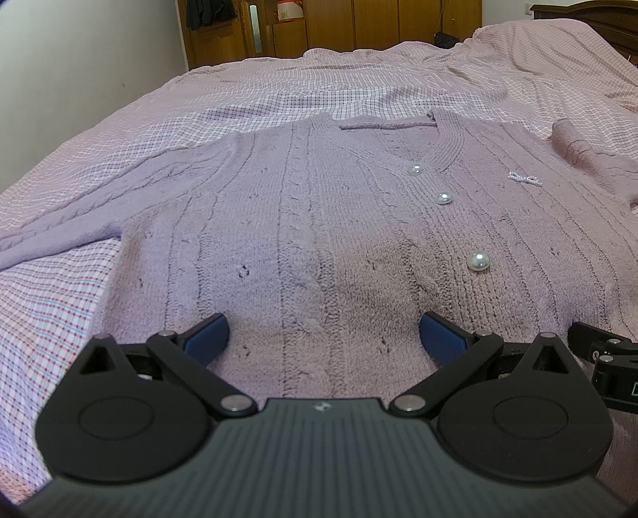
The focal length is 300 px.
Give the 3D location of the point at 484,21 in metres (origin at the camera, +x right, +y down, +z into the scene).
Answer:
(1.547, -2.153, 1.851)

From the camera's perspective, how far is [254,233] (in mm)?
186

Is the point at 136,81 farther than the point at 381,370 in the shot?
Yes

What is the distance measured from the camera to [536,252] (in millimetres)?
153

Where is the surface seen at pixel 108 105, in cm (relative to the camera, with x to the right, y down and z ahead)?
(-161.7, -107.2, 158.8)

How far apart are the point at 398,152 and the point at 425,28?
2.71 metres

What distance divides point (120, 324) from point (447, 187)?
25.2 cm

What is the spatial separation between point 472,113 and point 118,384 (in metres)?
0.49

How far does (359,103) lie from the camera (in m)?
0.40

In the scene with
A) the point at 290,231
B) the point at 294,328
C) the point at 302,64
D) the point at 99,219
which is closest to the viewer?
the point at 294,328

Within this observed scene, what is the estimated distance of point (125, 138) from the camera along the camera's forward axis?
1.364 ft

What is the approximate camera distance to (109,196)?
26.4cm

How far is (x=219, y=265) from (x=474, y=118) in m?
0.40

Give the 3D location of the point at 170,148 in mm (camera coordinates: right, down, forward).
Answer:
(-203, -132, 339)

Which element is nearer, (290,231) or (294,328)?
(294,328)

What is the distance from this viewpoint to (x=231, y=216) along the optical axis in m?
0.21

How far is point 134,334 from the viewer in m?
0.13

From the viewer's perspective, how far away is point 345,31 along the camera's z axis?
2.08m

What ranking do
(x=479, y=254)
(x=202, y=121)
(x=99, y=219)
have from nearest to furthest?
(x=479, y=254) → (x=99, y=219) → (x=202, y=121)

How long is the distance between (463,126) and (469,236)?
0.766 ft

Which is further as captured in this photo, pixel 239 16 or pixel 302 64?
pixel 239 16

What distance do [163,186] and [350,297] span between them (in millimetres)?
231

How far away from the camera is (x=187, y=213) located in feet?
0.70
